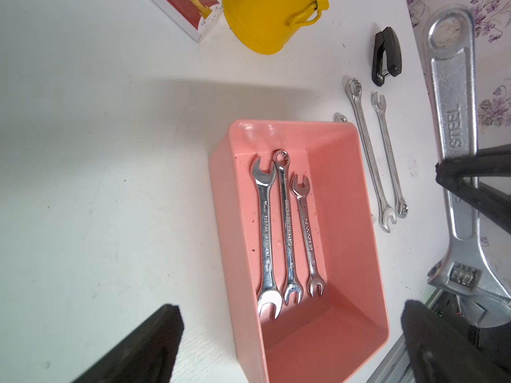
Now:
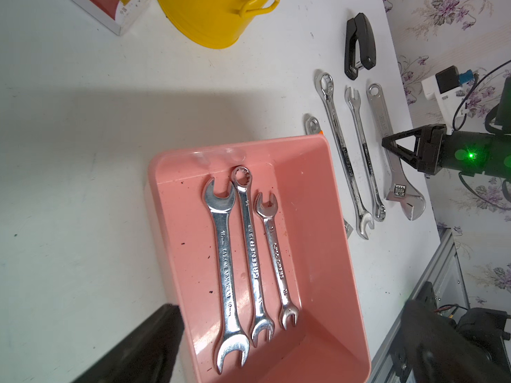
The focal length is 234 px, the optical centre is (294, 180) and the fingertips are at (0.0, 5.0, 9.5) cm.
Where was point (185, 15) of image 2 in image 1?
[246, 27]
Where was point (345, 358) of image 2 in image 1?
[369, 327]
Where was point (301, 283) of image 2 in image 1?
[327, 260]
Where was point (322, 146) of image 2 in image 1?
[352, 134]
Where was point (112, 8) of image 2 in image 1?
[196, 21]
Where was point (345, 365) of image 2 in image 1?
[368, 333]
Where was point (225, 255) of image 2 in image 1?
[266, 221]
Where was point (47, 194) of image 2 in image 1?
[146, 154]
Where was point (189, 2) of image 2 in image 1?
[250, 16]
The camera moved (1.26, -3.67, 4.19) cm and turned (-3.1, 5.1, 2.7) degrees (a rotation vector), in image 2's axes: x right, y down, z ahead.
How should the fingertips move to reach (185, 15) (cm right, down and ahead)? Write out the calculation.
Match in image 1: (246, 27)
Lens distortion: small
With the camera's turn undone = (246, 27) rotated by (3.1, -5.1, -2.7) degrees = (214, 7)
Parallax in x = 214 - 185 = 29 px
Pixels from centre = 214 - 294 = -80 px
Depth = (focal length × move right - pixels from centre × move ahead) / parallax = (234 × 1.26 - (-80) × 4.19) / 29 = (294.84 - (-335.2)) / 29 = 630.04 / 29 = 21.7 cm
Right of the camera ≈ -10.2 cm
Down from the camera ≈ -14.4 cm
From the fingertips = (right, down, depth) - fingertips = (-10.2, -14.4, 21.7) - (0.0, 5.0, 9.5) = (-10.2, -19.4, 12.2) cm
Between the fingers? no
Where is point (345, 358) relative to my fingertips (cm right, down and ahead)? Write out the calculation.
Match in image 1: (369, 327)
Lens distortion: small
With the camera's turn undone = (369, 327) rotated by (3.1, -5.1, -2.7) degrees = (351, 304)
Parallax in y = 304 - 358 = -54 px
Pixels from centre = 304 - 180 = 124 px
Depth = (focal length × move down - pixels from centre × move ahead) / parallax = (234 × (-3.67) - 124 × 4.19) / (-54) = (-858.78 - 519.56) / (-54) = -1378.34 / (-54) = 25.5 cm
Right of the camera ≈ 5.6 cm
Down from the camera ≈ 18.2 cm
From the fingertips = (right, down, depth) - fingertips = (5.6, 18.2, 25.5) - (0.0, 5.0, 9.5) = (5.6, 13.2, 16.0) cm
Between the fingers? no
